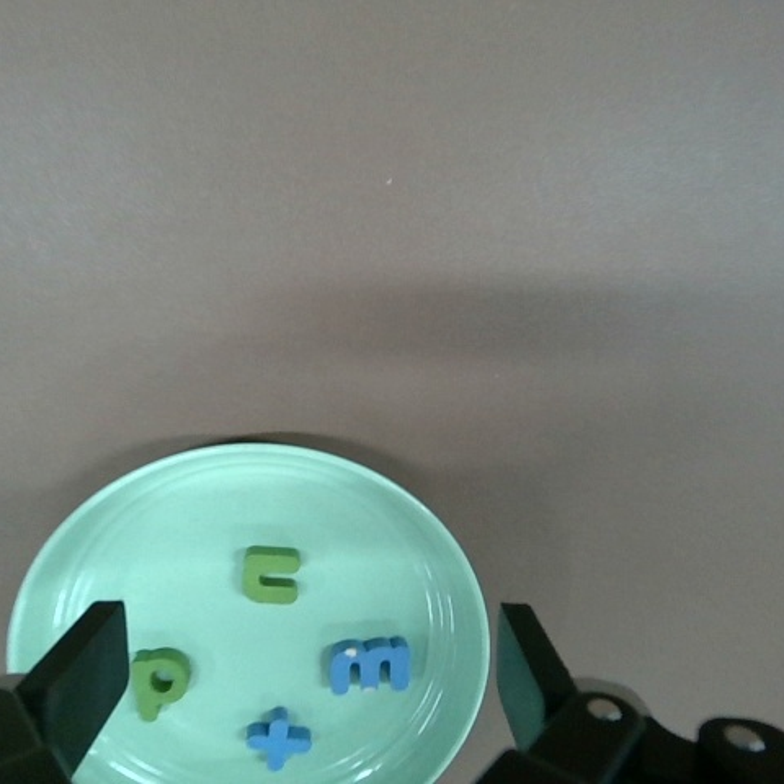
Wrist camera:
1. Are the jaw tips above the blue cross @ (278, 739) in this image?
Yes.
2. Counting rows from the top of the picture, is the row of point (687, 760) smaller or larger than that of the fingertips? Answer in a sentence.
The row number is larger for point (687, 760).
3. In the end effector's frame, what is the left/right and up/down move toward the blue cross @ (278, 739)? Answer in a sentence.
The alignment correction needed for the blue cross @ (278, 739) in the end effector's frame is 2.3 cm to the left and 10.4 cm down.
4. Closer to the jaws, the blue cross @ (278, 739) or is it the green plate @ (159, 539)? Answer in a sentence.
Weighing the blue cross @ (278, 739) against the green plate @ (159, 539), the one closer to the hand is the green plate.
